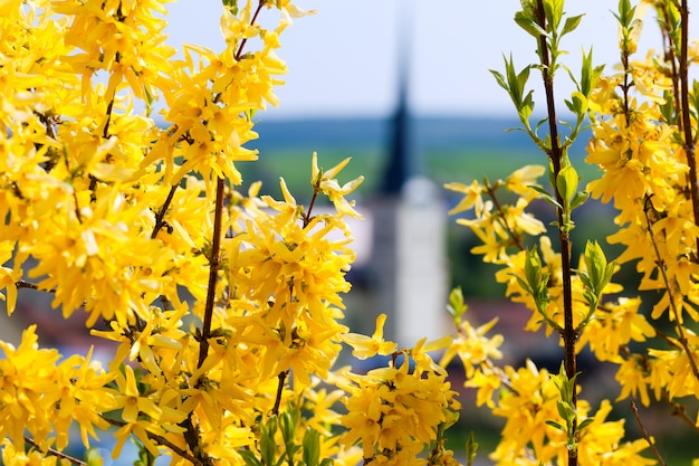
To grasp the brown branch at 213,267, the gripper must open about 0.6 cm.
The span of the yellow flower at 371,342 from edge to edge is 3.3 cm.
